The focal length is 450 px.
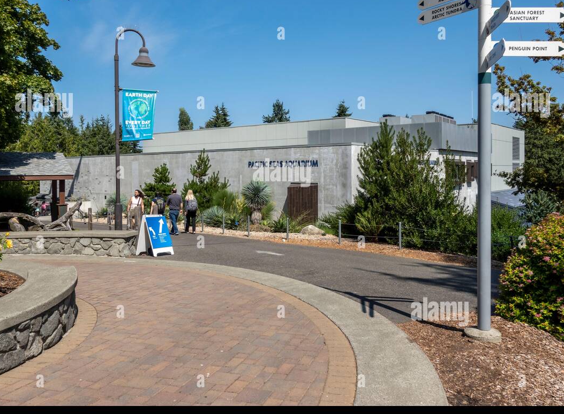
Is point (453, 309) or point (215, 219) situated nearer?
point (453, 309)

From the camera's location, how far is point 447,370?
478 cm

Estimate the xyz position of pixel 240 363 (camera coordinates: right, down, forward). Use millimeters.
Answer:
(-453, 1726, 5001)

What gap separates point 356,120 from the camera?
37241 millimetres

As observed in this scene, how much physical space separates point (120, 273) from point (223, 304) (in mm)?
3648

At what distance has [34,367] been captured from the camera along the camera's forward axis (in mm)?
4878

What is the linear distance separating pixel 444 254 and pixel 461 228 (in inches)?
50.8

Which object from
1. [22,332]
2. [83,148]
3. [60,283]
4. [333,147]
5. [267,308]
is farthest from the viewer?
[83,148]

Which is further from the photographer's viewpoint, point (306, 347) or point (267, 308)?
point (267, 308)

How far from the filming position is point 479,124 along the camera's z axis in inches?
213

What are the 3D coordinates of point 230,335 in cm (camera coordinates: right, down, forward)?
(-68, 168, 595)

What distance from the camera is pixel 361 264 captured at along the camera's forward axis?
11.9m

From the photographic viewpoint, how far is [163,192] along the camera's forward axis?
25.3 metres

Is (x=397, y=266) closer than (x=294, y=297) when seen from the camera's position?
No

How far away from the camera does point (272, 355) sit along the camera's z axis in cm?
526

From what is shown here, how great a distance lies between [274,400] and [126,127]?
14069mm

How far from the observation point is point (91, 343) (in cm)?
563

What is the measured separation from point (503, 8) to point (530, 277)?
3.48m

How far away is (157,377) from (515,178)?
16721 mm

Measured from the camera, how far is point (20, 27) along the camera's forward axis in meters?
19.7

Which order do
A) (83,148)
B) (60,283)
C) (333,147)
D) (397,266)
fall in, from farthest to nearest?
(83,148)
(333,147)
(397,266)
(60,283)

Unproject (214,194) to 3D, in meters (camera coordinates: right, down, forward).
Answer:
(-3.47, -0.65, 23.22)

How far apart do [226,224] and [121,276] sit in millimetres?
11423
